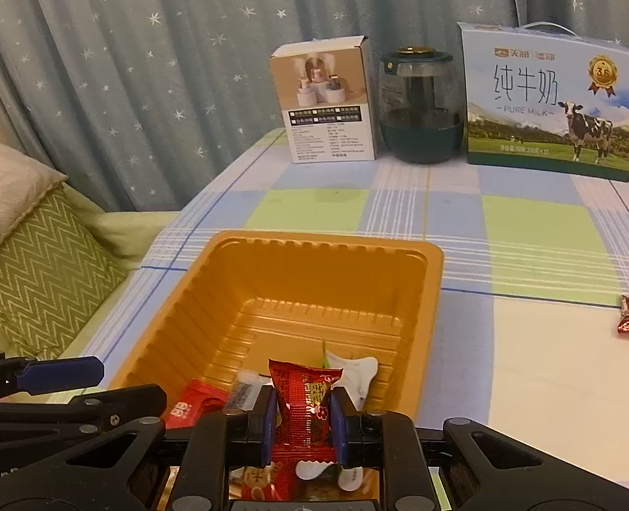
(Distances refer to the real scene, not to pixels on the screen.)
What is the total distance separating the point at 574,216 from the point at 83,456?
504 mm

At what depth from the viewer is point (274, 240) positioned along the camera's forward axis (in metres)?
0.342

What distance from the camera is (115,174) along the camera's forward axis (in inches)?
44.71

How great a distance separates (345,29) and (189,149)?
49.8cm

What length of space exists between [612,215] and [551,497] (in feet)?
1.598

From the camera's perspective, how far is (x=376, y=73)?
522 millimetres

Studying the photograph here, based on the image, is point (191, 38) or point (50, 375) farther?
point (191, 38)

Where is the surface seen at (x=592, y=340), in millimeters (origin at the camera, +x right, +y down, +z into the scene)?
(245, 65, 263)

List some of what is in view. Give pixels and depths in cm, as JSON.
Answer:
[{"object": "red candy packet", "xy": [304, 406], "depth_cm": 13.2}, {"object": "orange tray", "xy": [426, 279], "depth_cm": 27.2}]

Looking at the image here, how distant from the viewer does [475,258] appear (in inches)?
14.48

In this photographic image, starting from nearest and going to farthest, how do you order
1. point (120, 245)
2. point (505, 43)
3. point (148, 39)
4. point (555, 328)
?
point (555, 328) → point (505, 43) → point (148, 39) → point (120, 245)

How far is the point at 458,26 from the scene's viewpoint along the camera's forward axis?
1.530ft

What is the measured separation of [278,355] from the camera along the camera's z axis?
32.2 centimetres

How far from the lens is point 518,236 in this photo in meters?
0.381

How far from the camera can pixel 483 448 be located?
75 millimetres

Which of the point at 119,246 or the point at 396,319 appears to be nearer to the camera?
the point at 396,319

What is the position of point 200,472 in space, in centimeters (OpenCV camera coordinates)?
(-2.2, 4.1, 6.2)

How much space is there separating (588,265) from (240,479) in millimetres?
384
